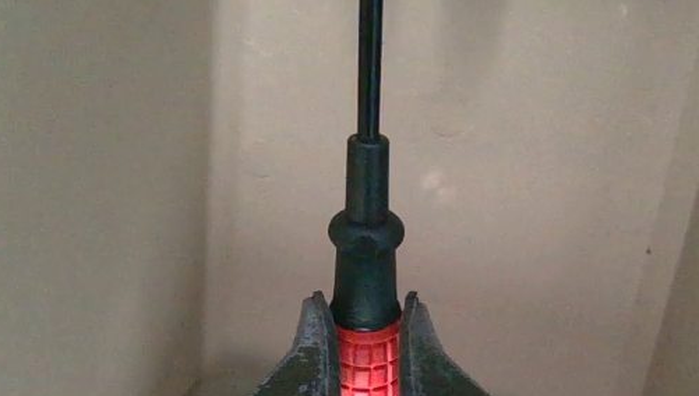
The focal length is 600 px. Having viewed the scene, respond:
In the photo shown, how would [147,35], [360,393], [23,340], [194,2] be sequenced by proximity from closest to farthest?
[360,393], [23,340], [147,35], [194,2]

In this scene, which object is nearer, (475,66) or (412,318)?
(412,318)

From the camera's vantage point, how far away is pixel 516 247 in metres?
0.228

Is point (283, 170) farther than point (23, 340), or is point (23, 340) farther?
point (283, 170)

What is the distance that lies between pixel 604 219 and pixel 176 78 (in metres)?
0.164

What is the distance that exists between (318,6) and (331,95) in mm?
32

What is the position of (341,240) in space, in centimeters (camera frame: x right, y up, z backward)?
(-0.2, -0.9, -12.3)

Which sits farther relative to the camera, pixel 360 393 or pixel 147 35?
pixel 147 35

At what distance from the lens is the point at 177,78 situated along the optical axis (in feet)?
0.728

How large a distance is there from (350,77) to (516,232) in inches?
3.37

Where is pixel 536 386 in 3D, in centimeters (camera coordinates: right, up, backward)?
(7.7, -7.8, -23.8)

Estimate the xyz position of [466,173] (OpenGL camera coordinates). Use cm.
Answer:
(4.4, 0.9, -22.6)

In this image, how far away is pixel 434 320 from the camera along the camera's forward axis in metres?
0.241

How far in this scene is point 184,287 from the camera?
0.245m

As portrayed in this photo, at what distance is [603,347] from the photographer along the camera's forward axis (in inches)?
9.02

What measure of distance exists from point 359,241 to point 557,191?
126 millimetres

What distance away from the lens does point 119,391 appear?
213mm

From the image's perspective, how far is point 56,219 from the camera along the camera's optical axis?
173mm

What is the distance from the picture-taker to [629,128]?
211 mm

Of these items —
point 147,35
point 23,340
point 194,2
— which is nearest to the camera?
point 23,340

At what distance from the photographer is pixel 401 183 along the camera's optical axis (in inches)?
9.12

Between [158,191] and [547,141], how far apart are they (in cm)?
14.2

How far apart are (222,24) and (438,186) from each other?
0.332ft
